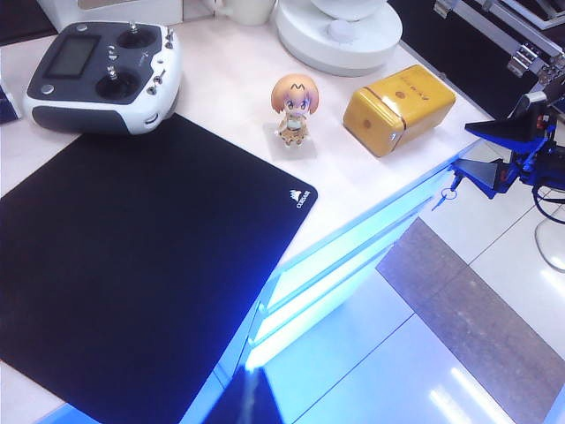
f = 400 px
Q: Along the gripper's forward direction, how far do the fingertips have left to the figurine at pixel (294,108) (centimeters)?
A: 39.9 cm ahead.
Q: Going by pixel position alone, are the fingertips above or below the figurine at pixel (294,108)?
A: The fingertips appear below the figurine at pixel (294,108) in the photo.
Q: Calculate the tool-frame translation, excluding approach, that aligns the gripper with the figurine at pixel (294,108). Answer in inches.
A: Shift 0.4 in right and 1.5 in down.
